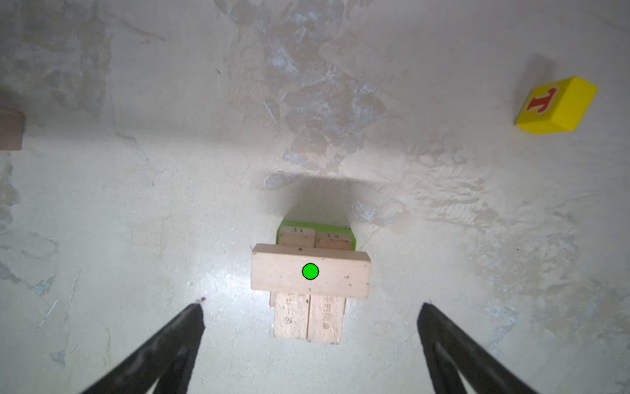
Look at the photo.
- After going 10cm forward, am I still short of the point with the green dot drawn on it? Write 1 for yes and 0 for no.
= 0
